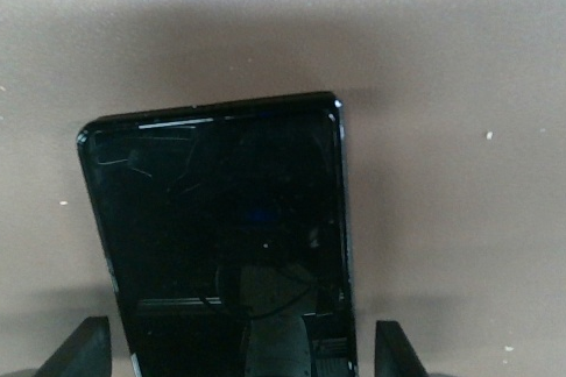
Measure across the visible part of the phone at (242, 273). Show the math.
Physical size ≈ 6.8 cm
Edges: (113, 281), (350, 267)
Size in the image = √((350 - 113)² + (281 - 267)²) = 237 px
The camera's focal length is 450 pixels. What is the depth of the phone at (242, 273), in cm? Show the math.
Depth = focal length × physical size / size in the image = 450 × 6.8 / 237 = 12.9 cm
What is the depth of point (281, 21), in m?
0.119
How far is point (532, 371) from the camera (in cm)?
15.9
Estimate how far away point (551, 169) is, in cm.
13.3
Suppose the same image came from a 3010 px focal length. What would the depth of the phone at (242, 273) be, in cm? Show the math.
Depth = focal length × physical size / size in the image = 3010 × 6.8 / 237 = 86.4 cm
